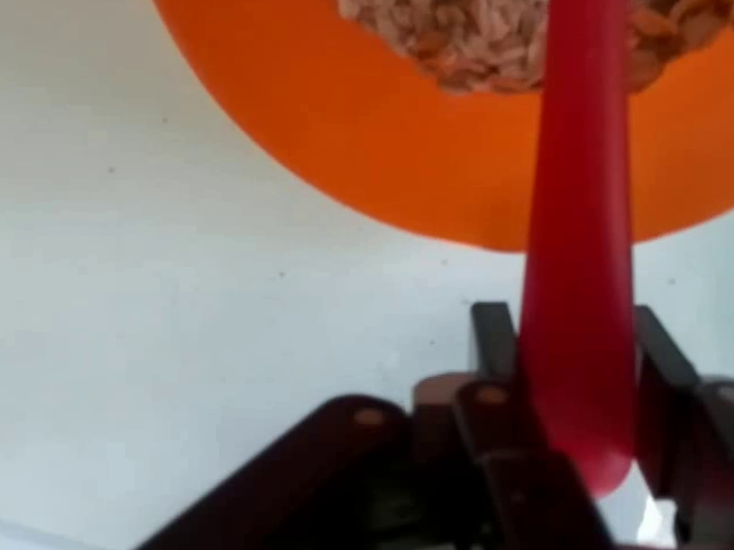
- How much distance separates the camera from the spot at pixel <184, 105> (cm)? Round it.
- Approximately 21 cm.
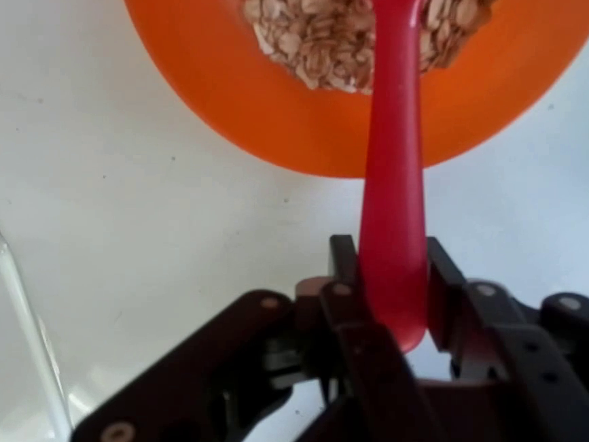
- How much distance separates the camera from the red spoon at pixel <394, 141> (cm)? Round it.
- Approximately 14 cm.
